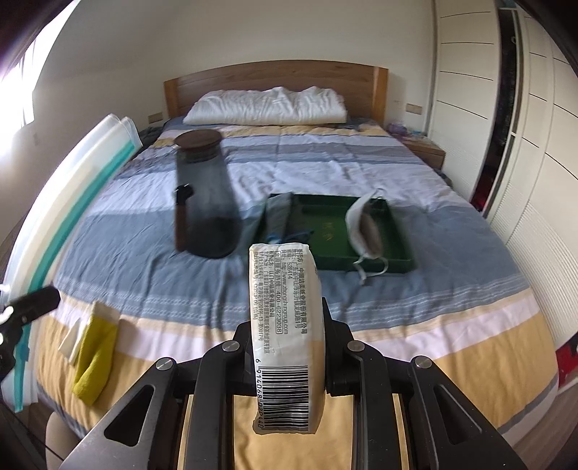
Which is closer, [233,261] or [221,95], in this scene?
[233,261]

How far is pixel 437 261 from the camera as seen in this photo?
1.471 ft

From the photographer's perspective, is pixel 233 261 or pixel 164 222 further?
pixel 164 222

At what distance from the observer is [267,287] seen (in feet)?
0.258

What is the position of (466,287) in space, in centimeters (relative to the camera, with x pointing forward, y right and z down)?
(39.1, 39.3, 8.7)

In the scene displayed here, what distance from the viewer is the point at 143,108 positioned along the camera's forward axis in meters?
1.476

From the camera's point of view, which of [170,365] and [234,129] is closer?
[170,365]

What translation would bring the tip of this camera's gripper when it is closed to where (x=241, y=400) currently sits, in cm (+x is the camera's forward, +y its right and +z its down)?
(13.6, -7.5, 18.2)

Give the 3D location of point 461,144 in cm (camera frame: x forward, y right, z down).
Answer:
(118.5, 126.1, -77.8)

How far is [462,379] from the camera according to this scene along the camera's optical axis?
246mm

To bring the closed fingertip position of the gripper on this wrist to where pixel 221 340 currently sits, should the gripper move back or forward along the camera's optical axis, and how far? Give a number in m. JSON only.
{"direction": "forward", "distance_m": 0.203}

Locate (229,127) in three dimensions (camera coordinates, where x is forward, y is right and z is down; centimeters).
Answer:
(129.2, -42.1, -80.1)

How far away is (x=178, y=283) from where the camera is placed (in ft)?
1.357

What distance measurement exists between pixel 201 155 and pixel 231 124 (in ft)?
3.917

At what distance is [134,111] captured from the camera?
1.473m

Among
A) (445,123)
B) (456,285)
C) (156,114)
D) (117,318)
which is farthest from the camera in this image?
(156,114)

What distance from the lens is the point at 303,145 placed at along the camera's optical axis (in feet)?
3.334

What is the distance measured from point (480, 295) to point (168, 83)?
2.346m

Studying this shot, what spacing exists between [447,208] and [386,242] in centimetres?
32.7

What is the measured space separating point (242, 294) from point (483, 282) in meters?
0.554

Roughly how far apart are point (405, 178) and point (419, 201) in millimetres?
164

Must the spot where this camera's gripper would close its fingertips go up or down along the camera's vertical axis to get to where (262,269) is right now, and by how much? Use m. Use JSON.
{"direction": "up", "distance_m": 0.029}

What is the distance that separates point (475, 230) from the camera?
0.523 m

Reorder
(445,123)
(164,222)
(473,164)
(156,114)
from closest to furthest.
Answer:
(164,222) → (473,164) → (445,123) → (156,114)

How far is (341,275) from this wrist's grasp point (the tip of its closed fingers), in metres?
0.318

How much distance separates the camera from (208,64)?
1282mm
